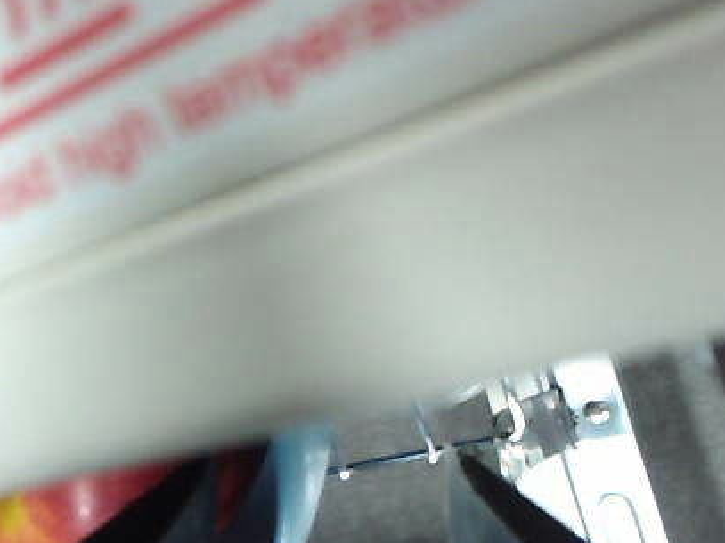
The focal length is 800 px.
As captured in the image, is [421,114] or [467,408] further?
[467,408]

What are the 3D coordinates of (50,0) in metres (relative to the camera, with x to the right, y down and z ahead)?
(-0.015, -0.013, 0.039)

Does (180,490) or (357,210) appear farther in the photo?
(180,490)

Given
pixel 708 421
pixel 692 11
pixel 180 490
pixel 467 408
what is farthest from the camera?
pixel 467 408

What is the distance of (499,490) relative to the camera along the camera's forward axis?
0.112 meters

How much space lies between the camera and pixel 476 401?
9.84 inches

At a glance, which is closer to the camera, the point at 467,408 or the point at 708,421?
the point at 708,421

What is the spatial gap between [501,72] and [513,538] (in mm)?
76

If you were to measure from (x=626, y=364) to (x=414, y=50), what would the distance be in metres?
0.209

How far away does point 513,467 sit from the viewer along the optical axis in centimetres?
22.7

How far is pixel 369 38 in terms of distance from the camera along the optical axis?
0.122ft

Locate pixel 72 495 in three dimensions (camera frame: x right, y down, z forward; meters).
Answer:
(-0.044, 0.034, 0.119)

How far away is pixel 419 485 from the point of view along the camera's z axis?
26.2 centimetres

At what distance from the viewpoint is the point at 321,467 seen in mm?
148

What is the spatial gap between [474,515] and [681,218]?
0.084 m

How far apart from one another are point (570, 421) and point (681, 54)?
19.8 centimetres

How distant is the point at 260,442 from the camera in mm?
127

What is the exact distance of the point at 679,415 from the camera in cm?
22.8

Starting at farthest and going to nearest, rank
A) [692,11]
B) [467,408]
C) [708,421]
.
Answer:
[467,408]
[708,421]
[692,11]

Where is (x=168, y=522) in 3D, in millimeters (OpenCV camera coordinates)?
(-25, 32, 100)

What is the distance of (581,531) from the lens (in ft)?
0.740

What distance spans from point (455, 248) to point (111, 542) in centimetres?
7.3

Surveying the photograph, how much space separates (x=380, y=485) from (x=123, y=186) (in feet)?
0.787
